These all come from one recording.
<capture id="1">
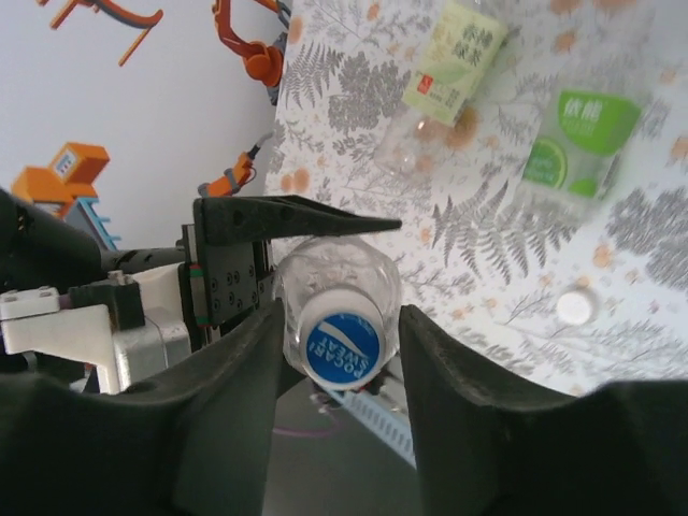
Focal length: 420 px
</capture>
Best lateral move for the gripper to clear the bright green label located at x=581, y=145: left.
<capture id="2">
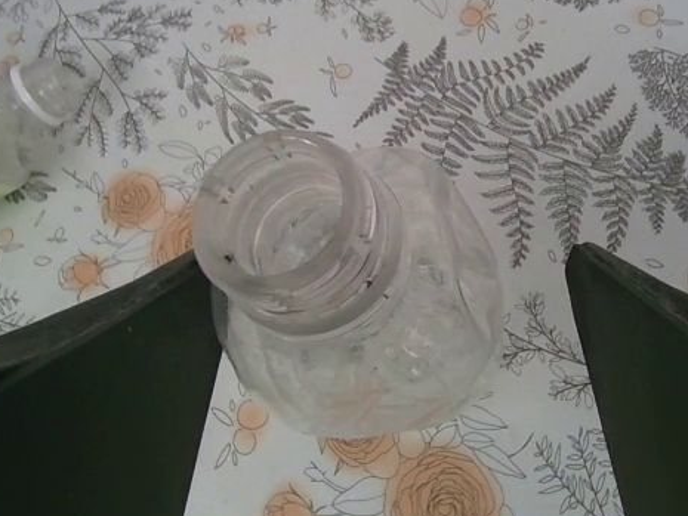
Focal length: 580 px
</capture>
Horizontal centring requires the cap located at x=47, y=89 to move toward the right.
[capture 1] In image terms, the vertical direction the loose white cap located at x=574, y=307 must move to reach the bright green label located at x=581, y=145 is up.
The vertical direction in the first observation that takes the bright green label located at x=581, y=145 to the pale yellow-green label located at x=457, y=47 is up.
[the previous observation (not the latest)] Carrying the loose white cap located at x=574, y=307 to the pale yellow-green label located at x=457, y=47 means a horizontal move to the left in the frame.
